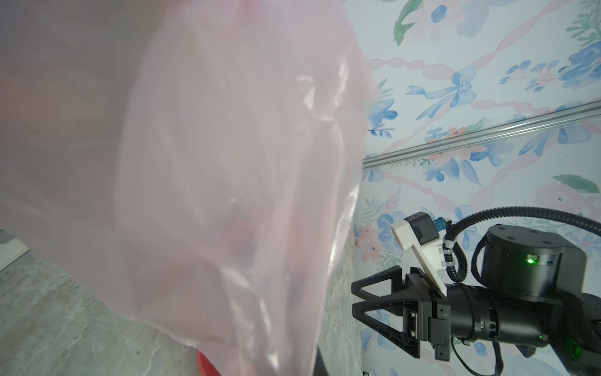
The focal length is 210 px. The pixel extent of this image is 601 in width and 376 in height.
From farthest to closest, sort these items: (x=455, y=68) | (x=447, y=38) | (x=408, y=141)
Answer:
1. (x=408, y=141)
2. (x=455, y=68)
3. (x=447, y=38)

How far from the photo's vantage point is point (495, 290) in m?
0.245

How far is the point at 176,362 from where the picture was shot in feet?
0.732

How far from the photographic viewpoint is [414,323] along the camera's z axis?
24.3cm

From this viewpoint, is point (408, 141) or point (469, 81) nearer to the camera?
point (469, 81)

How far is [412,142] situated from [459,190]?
22.5 centimetres

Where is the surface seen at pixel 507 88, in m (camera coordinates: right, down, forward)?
(0.570, -0.265, 0.565)

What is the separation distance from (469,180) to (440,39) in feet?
1.558

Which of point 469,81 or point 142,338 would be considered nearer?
point 142,338

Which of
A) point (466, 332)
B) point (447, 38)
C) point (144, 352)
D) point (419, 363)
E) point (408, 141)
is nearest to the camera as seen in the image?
point (144, 352)

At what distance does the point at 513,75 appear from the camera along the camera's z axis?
531mm

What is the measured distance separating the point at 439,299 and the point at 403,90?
53.0cm

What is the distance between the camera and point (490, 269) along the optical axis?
0.242 meters

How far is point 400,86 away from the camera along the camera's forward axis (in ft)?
1.871

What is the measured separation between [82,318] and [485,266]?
0.409 m

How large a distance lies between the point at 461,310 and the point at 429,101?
0.566m

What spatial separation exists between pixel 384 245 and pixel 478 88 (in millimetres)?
538

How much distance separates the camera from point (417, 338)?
236 mm

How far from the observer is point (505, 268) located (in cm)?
22.9

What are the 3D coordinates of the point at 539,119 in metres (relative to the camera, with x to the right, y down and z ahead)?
(0.751, -0.212, 0.645)

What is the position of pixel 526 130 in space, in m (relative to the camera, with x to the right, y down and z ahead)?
(0.733, -0.187, 0.667)

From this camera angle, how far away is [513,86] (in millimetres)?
559

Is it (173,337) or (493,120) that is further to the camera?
(493,120)
